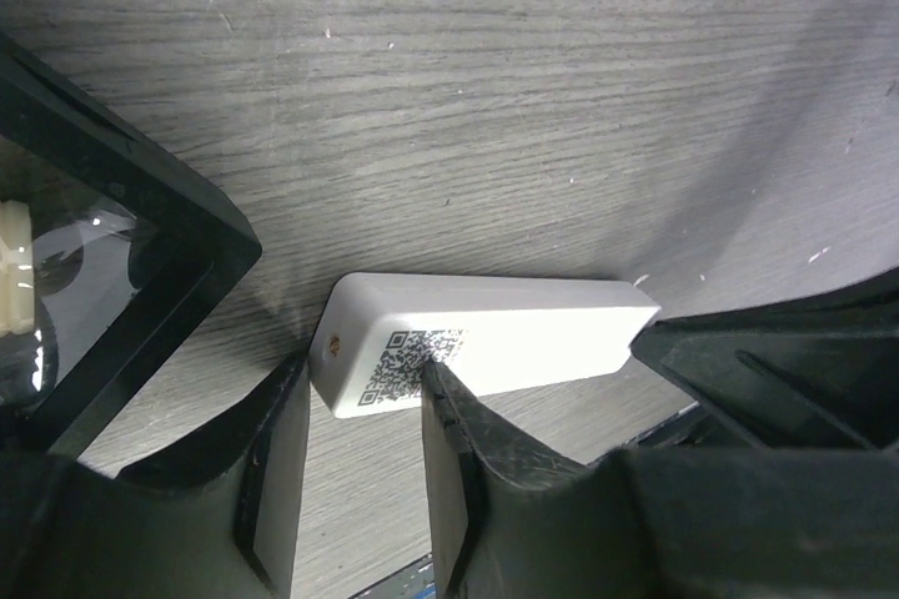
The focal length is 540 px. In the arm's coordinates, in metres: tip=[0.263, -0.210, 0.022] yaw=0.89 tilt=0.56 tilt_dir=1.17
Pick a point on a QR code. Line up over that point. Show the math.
QR code: pixel (411, 362)
Spot straight below the gripper: (360, 367)
Offset right in the image: about 0.008 m
Offset up in the image: about 0.008 m
Image right, in the arm's axes = (cos(yaw), sin(yaw)) = (cos(0.89), sin(0.89)) = (0.629, 0.777)
Image up, in the arm's axes = (-sin(yaw), cos(yaw)) = (-0.777, 0.629)
Move = offset right * image right + offset up * image up = 0.008 * (0.629, 0.777) + 0.008 * (-0.777, 0.629) = (-0.001, 0.011) m
New position = tip + move = (0.263, -0.210) + (-0.001, 0.011) = (0.262, -0.199) m
Distance to move = sqrt((-0.001)^2 + 0.011^2) = 0.011 m
Lined up before the move (within 0.02 m)? 0.011 < 0.02, so yes
